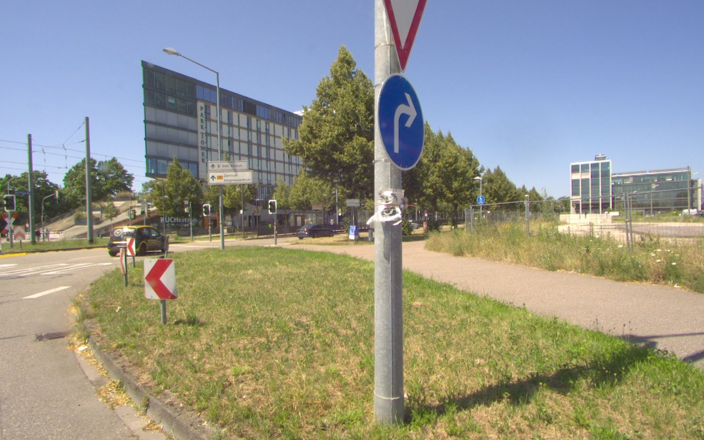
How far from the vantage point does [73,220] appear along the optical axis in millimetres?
67034

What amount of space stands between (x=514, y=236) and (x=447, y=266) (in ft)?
10.4

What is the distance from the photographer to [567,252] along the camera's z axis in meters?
11.2

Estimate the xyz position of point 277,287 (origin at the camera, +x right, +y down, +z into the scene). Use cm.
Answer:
(-156, 136, 820)

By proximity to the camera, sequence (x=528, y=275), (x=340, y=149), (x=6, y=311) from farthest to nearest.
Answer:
(x=340, y=149)
(x=528, y=275)
(x=6, y=311)

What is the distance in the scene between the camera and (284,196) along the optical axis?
196 feet

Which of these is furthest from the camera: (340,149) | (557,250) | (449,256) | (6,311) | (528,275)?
(340,149)

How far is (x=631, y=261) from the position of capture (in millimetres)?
9020

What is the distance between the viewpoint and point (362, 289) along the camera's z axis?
7424 mm

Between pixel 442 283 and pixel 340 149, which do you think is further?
pixel 340 149

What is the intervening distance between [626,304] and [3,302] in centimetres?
1123

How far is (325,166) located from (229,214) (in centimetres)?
4639

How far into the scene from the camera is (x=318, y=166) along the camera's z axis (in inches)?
1145

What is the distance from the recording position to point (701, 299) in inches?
260

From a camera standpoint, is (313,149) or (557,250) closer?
(557,250)

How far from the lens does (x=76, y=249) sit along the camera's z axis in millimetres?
22324

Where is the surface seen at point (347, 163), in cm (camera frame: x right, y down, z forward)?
(-33, -368, 2665)

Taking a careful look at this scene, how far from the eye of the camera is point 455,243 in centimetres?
1560

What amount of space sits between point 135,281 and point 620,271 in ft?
35.9

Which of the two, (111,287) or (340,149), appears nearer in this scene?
(111,287)

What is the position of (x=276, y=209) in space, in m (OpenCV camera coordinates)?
(-5.45, -0.72, 28.36)

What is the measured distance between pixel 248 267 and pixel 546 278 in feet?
27.4

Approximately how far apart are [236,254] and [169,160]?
61.6 metres
